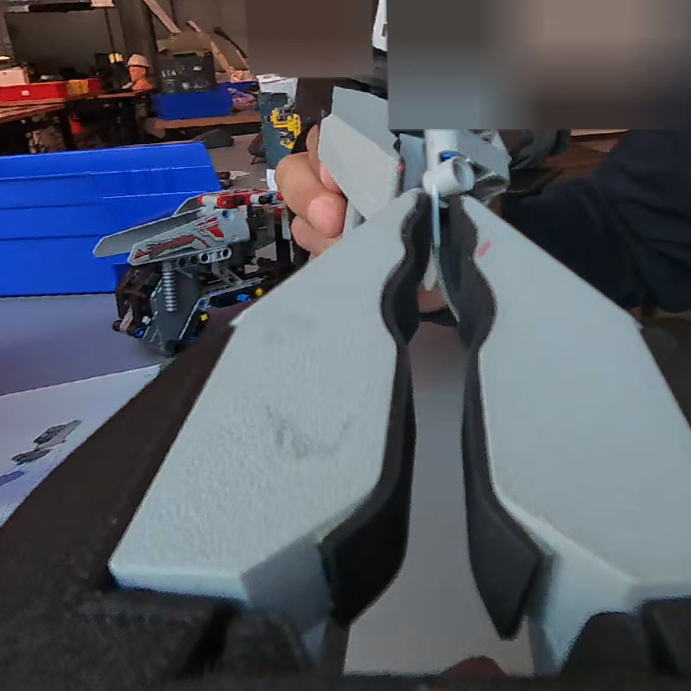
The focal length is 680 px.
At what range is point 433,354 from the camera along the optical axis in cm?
40.9

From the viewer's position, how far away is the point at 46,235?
1.910 ft

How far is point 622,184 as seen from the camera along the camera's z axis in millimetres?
440

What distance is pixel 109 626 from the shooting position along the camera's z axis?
6.8 cm

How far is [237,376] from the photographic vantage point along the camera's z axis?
91 millimetres

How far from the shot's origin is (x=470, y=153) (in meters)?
0.137
